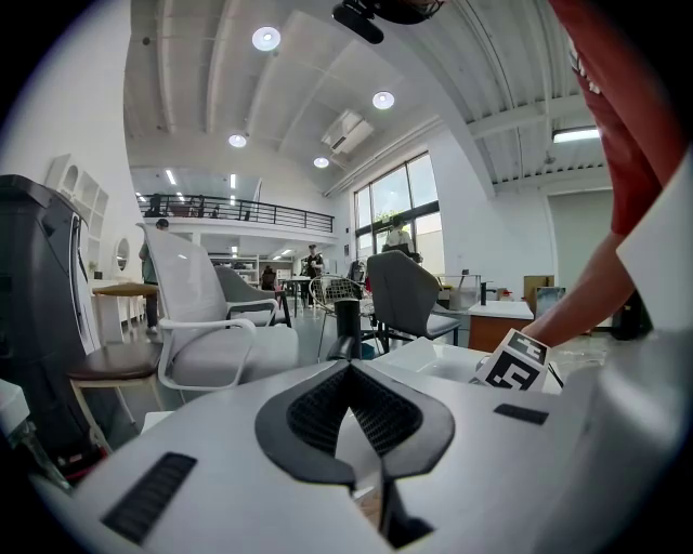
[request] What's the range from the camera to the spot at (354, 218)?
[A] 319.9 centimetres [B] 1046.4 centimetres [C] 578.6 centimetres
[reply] [C] 578.6 centimetres
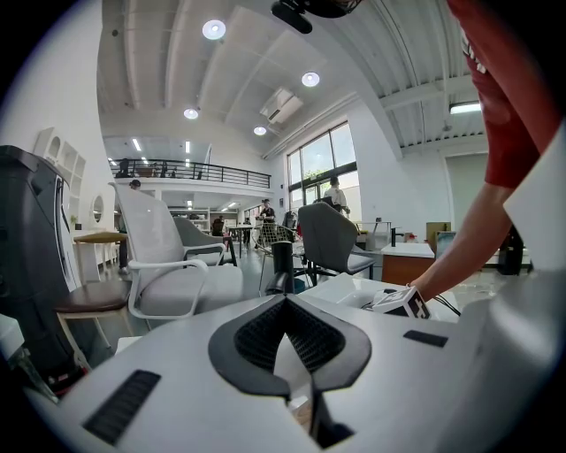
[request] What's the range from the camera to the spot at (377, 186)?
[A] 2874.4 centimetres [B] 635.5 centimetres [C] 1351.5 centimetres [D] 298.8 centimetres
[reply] [D] 298.8 centimetres
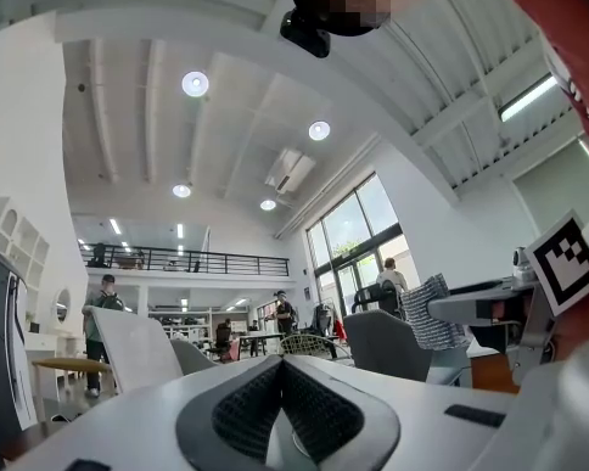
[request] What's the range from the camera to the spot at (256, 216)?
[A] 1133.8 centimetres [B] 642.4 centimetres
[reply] [B] 642.4 centimetres
